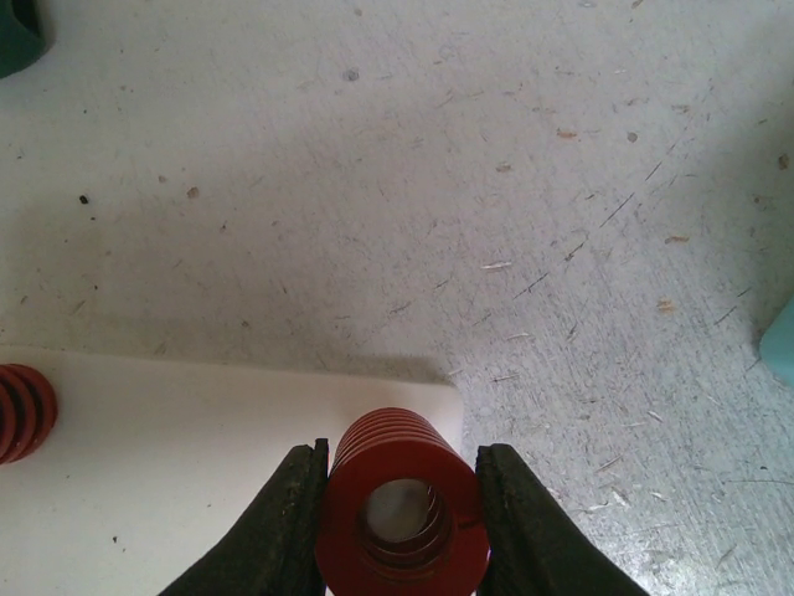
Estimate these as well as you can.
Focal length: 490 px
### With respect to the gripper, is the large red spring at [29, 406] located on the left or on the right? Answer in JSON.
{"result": "left"}

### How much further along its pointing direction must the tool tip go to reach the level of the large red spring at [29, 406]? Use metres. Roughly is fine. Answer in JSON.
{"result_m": 0.04}

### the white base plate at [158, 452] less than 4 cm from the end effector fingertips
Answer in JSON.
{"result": false}

